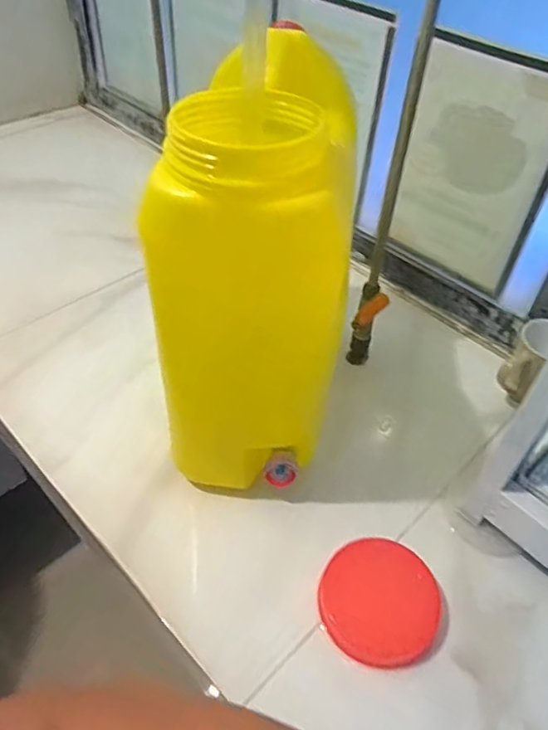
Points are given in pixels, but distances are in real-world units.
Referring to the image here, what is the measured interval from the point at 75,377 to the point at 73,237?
1.226ft

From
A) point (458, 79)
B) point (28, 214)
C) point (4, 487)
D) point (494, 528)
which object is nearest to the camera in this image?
point (494, 528)

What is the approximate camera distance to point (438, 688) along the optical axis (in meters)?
0.529

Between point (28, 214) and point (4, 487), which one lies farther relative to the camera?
point (4, 487)

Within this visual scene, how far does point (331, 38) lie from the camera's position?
81.0 centimetres

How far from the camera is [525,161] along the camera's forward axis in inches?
27.75

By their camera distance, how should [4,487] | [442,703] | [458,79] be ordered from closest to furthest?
[442,703] → [458,79] → [4,487]

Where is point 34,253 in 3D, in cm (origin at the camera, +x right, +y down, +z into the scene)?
(-44.0, -20.5, 103.0)

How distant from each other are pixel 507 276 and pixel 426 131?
9.05 inches

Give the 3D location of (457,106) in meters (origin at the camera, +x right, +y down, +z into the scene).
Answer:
(0.234, -0.328, 0.712)

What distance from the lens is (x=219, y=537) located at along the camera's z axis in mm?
638

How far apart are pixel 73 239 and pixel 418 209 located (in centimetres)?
62.4

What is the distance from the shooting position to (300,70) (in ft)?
1.702

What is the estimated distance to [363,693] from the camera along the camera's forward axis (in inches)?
20.91

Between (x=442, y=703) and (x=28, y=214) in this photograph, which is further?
(x=28, y=214)

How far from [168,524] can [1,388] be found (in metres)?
0.307

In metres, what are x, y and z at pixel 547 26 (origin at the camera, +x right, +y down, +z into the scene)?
(0.301, -0.373, 0.616)

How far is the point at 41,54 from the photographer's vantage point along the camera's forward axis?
1249mm

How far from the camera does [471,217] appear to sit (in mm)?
788

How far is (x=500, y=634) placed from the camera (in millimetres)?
568

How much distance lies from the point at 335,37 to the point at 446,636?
786 mm

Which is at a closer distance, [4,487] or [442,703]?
[442,703]

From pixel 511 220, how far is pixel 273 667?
622mm
